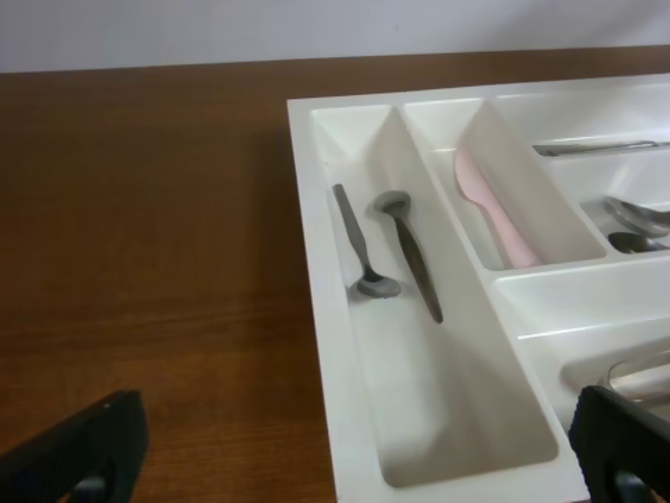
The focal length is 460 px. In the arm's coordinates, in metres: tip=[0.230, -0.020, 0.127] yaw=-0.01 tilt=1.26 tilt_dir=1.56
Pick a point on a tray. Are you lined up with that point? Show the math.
Tray: at (450, 393)
Where the gripper would land if lowered vertically: below the picture
Gap right in the picture ≈ 0.050 m
Gap up in the picture ≈ 0.082 m
Picture right, in the arm's axes = (cos(yaw), sin(yaw)) = (cos(-0.01), sin(-0.01)) = (1.000, -0.010)
Picture up, in the arm's axes = (-sin(yaw), cos(yaw)) = (0.010, 1.000)
Move = gap right × picture right + gap up × picture up = 0.050 × (1.000, -0.010) + 0.082 × (0.010, 1.000) = (0.051, 0.082) m
Target = tip + move = (0.230, -0.020) + (0.051, 0.082) = (0.281, 0.062) m
Distance to move = √(0.051² + 0.082²) = 0.097 m
Lined up (within 0.02 m)? 0.097 ≥ 0.02, so no
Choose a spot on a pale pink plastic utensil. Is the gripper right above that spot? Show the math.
Pale pink plastic utensil: at (471, 180)
Where the gripper would land if lowered vertically: below the picture
Gap right in the picture ≈ 0.092 m
Gap up in the picture ≈ 0.277 m
Picture right, in the arm's axes = (cos(yaw), sin(yaw)) = (cos(-0.01), sin(-0.01)) = (1.000, -0.010)
Picture up, in the arm's axes = (-sin(yaw), cos(yaw)) = (0.010, 1.000)
Move = gap right × picture right + gap up × picture up = 0.092 × (1.000, -0.010) + 0.277 × (0.010, 1.000) = (0.095, 0.276) m
Target = tip + move = (0.230, -0.020) + (0.095, 0.276) = (0.325, 0.256) m
Distance to move = √(0.095² + 0.276²) = 0.292 m
Lined up (within 0.02 m)? 0.292 ≥ 0.02, so no
